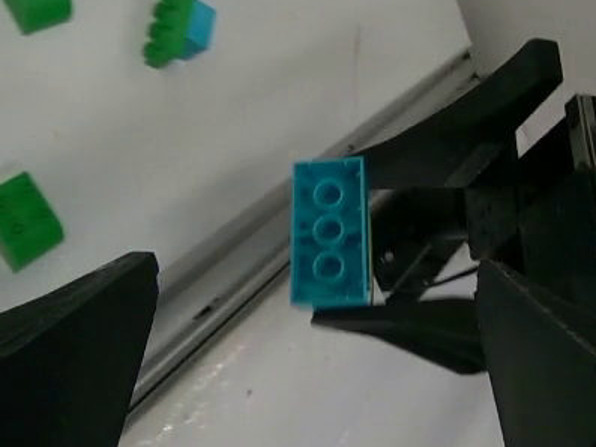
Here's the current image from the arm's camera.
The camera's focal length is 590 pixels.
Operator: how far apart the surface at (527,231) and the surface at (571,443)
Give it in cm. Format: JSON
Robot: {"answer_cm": 15.4}
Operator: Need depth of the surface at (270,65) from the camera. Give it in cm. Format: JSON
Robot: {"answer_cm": 49.3}
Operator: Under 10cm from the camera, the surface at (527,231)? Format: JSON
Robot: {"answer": false}
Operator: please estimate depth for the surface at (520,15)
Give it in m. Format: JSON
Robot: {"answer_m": 0.726}
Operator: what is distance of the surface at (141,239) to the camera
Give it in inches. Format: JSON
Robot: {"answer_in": 15.7}
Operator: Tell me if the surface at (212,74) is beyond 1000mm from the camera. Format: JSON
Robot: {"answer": false}
